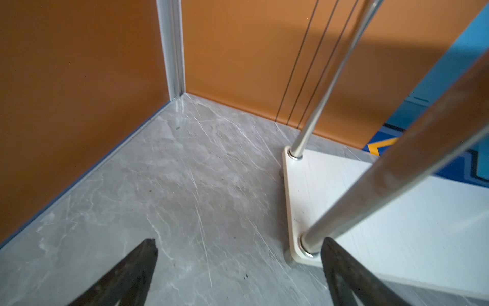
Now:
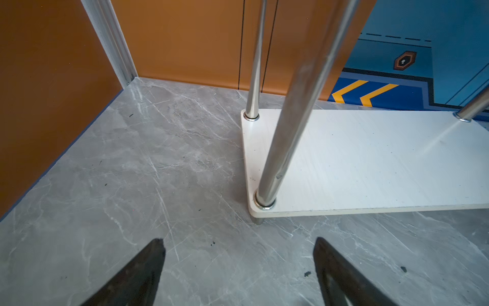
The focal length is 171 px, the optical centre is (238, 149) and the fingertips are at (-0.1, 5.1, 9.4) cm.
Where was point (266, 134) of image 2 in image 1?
[309, 176]
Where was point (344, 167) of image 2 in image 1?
[389, 229]
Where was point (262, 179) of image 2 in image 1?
[315, 226]
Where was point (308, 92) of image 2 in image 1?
[411, 175]
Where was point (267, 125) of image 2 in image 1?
[310, 167]
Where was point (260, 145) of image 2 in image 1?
[303, 186]
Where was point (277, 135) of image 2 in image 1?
[353, 194]
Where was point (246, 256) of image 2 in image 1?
[278, 299]
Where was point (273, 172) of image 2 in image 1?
[332, 224]
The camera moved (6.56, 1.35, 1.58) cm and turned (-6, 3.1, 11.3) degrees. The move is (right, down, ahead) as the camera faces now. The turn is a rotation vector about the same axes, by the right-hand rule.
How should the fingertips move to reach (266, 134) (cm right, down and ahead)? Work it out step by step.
Same point in image 1: (309, 176)
Lens distortion: small
Corrected for the turn = (309, 176) rotated by (6, -3.1, -11.3) degrees = (300, 145)
Parallax in x = 300 − 266 = 34 px
Pixels from centre = 300 − 238 = 62 px
Depth = (focal length × move right − pixels from centre × move ahead) ÷ parallax = (171 × 6.56 − 62 × 1.58) ÷ 34 = (1121.76 − 97.96) ÷ 34 = 1023.8 ÷ 34 = 30.1 cm
Right of the camera = (x − centre x) × depth ÷ focal length = (266 − 238) × 30.1 ÷ 171 = 4.9 cm
Down from the camera = (y − centre y) × depth ÷ focal length = (134 − 149) × 30.1 ÷ 171 = -2.6 cm
From the fingertips = (right, down, depth) − fingertips = (4.9, -2.6, 30.1) − (-0.1, 5.1, 9.4) = (5.0, -7.7, 20.7) cm
Between the fingers? no
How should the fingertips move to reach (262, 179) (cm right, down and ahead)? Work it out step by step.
Same point in image 1: (315, 226)
Lens distortion: small
Corrected for the turn = (315, 226) rotated by (6, -3.1, -11.3) degrees = (313, 189)
Parallax in x = 313 − 262 = 51 px
Pixels from centre = 313 − 238 = 75 px
Depth = (focal length × move right − pixels from centre × move ahead) ÷ parallax = (171 × 6.56 − 75 × 1.58) ÷ 51 = (1121.76 − 118.5) ÷ 51 = 1003.26 ÷ 51 = 19.7 cm
Right of the camera ≈ 2.8 cm
Down from the camera ≈ 3.2 cm
From the fingertips = (right, down, depth) − fingertips = (2.8, 3.2, 19.7) − (-0.1, 5.1, 9.4) = (2.9, -1.9, 10.3) cm
Between the fingers? no
